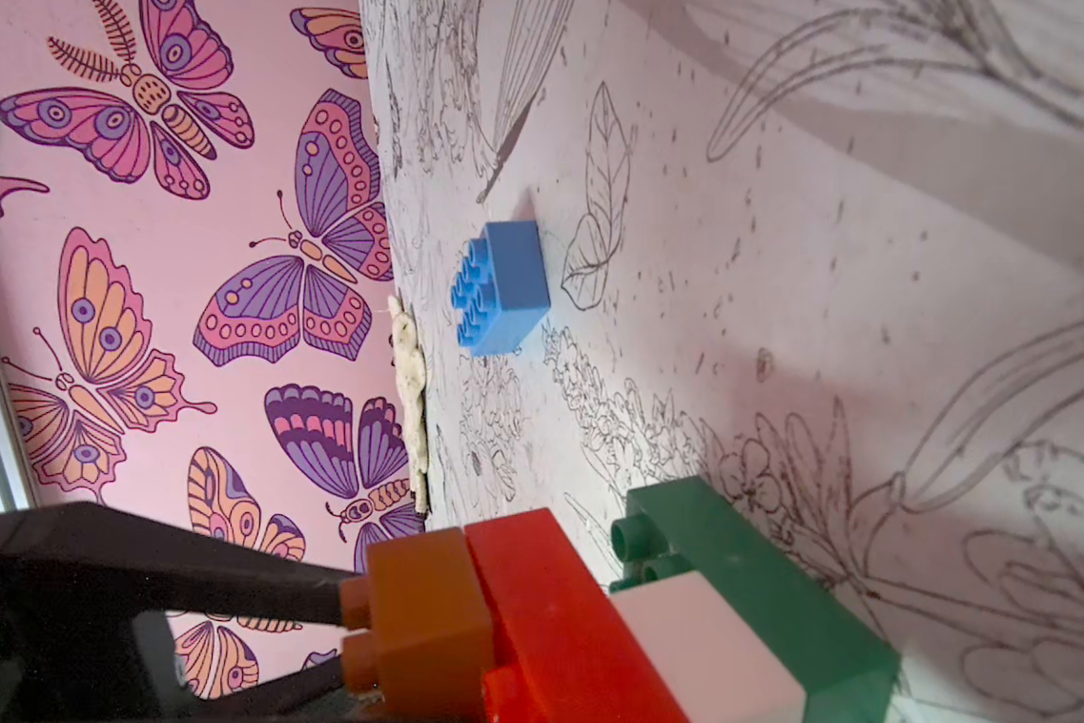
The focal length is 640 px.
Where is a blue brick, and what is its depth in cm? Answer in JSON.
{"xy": [502, 282], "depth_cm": 23.0}
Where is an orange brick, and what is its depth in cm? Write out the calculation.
Pixel: (432, 629)
Endpoints: (410, 537), (442, 716)
Span in pixels = √((442 − 410)² + (716 − 537)²) = 182 px
Physical span ≈ 3.3 cm
Depth = focal length × physical span / span in pixels = 640 × 3.3 / 182 = 11.6 cm
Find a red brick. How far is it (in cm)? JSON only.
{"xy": [577, 671], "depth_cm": 10.0}
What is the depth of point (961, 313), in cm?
8.6
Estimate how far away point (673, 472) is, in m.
0.17
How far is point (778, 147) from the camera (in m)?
0.11
